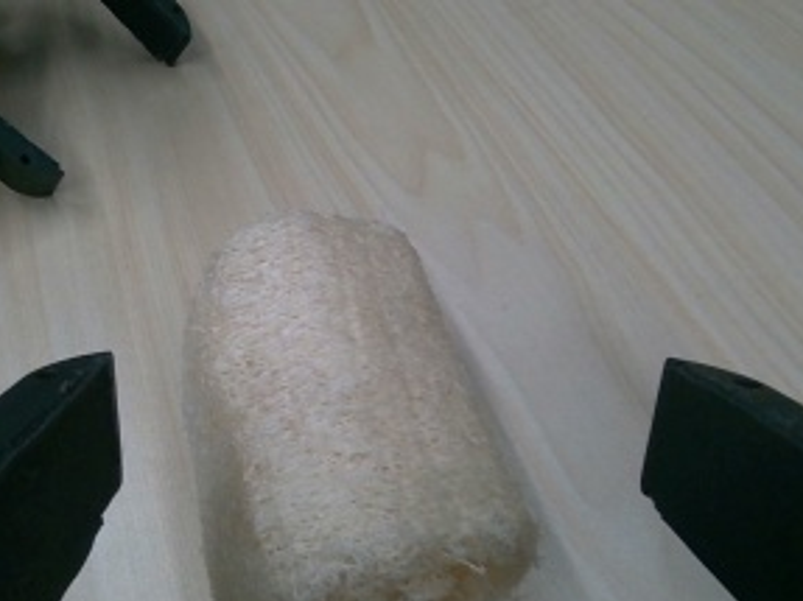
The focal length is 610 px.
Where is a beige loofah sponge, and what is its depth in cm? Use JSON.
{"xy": [367, 529], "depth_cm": 9.8}
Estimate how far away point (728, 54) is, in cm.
23.8
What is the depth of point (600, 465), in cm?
16.1
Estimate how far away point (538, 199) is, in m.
0.207
